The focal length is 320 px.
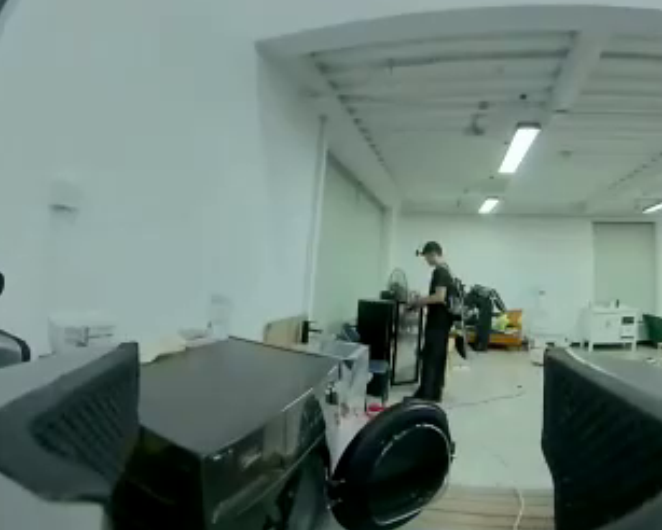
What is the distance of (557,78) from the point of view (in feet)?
6.215

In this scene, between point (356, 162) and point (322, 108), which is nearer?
point (322, 108)

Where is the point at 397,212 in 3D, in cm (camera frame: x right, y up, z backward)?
(135.4, 104.5, -641.5)

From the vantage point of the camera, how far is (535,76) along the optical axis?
6.447 ft

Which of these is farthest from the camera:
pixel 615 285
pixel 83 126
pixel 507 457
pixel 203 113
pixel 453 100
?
pixel 615 285

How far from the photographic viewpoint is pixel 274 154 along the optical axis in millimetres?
2039

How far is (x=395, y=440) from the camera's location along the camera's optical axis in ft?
3.055

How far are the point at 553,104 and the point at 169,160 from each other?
2.792 m

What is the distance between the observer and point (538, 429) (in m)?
2.650

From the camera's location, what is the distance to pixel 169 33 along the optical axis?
1063mm

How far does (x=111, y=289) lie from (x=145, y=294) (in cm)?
16.4

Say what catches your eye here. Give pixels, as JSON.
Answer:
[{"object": "machine", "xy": [212, 515]}]

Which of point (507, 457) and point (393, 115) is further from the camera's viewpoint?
point (393, 115)

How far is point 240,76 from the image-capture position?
156.9 centimetres

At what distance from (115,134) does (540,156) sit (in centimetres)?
423.5

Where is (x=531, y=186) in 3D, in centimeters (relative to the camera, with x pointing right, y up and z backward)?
(318.9, 114.2, -455.3)

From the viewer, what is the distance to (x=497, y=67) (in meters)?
1.958

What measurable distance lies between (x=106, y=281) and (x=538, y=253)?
21.510ft
